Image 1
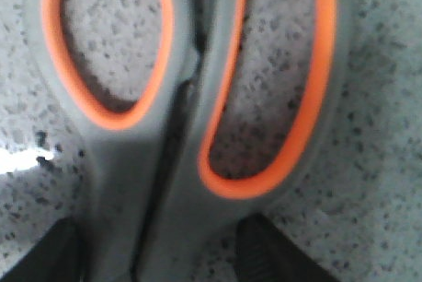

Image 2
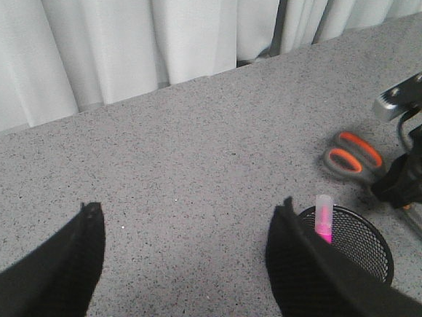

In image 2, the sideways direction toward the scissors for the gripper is right.
